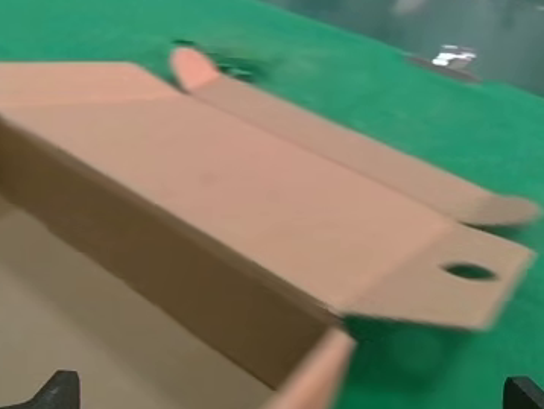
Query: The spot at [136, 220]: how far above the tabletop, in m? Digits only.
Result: 0.040
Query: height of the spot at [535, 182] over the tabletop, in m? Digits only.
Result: 0.000
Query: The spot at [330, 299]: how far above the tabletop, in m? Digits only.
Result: 0.052
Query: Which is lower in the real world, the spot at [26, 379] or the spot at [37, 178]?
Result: spot at [26, 379]
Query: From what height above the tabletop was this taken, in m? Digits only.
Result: 0.221
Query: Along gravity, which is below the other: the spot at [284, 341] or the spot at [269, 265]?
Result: spot at [284, 341]
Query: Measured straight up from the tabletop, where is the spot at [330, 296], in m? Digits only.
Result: 0.052
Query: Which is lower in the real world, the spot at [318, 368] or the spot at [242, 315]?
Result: spot at [242, 315]
